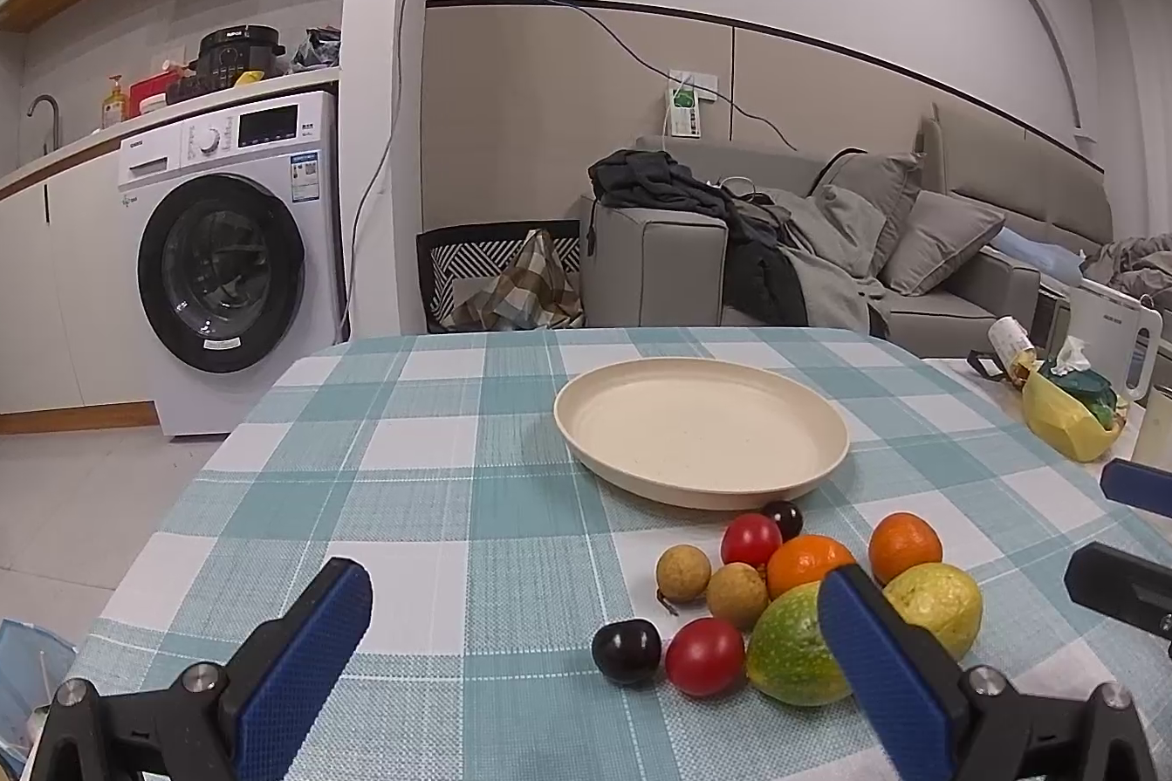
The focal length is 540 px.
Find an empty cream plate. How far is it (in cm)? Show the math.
Position in the image: (701, 430)
Endpoints: (555, 423), (849, 446)
Apparent span = √((849 − 555)² + (446 − 423)²) = 295 px
Actual span ≈ 22.7 cm
Distance = focal length × actual span ÷ apparent span = 540 × 22.7 ÷ 295 = 41.6 cm
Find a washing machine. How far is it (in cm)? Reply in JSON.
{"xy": [221, 273], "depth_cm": 115.2}
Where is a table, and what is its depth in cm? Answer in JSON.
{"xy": [400, 526], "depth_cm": 32.9}
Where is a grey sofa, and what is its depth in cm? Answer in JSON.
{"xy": [937, 325], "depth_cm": 145.0}
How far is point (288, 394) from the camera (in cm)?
50.4
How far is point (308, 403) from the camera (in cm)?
48.4
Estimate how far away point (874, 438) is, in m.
0.44
